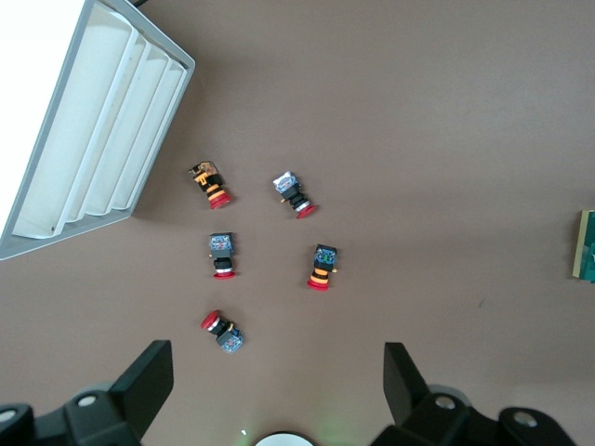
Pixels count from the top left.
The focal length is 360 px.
pixel column 503, row 193 z distance from camera: 0.62 metres
distance from pixel column 522, row 160 to pixel column 503, row 193: 0.06 metres
line length pixel column 324, row 40 to pixel column 218, row 290: 0.47 metres
est. distance pixel column 263, row 334 to pixel column 270, row 272: 0.12 metres
pixel column 270, row 272 observed depth: 0.66 metres
distant one of pixel column 217, row 59, pixel column 263, row 334: pixel column 263, row 334
pixel column 522, row 160 depth (from camera): 0.61 metres
